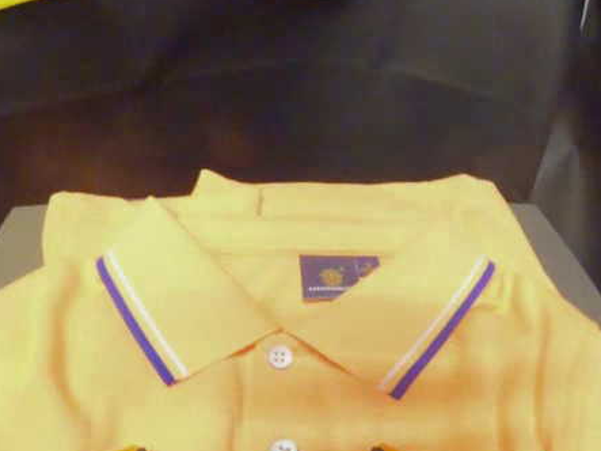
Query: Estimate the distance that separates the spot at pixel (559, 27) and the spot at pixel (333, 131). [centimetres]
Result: 38.5 cm
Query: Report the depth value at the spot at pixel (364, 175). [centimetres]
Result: 66.0 cm
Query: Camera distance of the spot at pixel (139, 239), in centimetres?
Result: 17.0 cm
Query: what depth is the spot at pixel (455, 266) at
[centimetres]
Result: 17.4 cm
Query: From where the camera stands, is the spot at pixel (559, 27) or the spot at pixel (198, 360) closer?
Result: the spot at pixel (198, 360)
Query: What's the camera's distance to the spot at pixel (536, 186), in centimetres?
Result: 58.6 cm
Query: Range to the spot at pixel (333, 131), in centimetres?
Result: 60.6 cm
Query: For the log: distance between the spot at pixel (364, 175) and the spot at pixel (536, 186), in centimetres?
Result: 26.6 cm
